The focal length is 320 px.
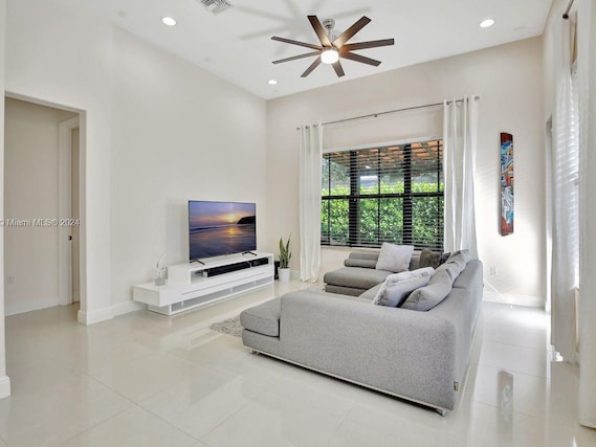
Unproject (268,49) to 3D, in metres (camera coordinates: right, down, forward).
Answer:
(-0.41, -2.40, 4.41)

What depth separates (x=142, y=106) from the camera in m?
4.10

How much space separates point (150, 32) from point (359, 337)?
4265 millimetres

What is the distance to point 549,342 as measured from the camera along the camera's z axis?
10.2 ft

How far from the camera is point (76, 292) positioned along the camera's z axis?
4397 mm

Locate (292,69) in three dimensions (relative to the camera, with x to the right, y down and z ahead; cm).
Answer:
(-9, -241, 502)

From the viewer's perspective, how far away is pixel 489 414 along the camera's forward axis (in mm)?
2009

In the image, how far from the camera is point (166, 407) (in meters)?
1.98

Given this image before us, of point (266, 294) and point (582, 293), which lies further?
point (266, 294)

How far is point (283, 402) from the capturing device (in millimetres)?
2072

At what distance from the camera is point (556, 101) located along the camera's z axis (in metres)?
2.88

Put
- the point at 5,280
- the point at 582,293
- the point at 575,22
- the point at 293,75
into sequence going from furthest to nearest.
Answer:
1. the point at 293,75
2. the point at 5,280
3. the point at 575,22
4. the point at 582,293

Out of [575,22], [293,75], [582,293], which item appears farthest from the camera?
[293,75]

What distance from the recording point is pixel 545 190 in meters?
4.17

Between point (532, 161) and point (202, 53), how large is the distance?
4.69 metres

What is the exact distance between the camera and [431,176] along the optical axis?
4.99 m

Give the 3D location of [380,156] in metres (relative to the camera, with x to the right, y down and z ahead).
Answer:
(1.36, -1.11, 5.36)

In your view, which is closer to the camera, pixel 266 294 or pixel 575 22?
pixel 575 22

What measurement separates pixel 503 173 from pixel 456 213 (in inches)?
30.5

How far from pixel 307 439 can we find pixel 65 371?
198 centimetres

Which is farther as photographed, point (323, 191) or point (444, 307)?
point (323, 191)

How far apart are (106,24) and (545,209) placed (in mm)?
5802

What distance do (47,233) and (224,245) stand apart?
234 cm
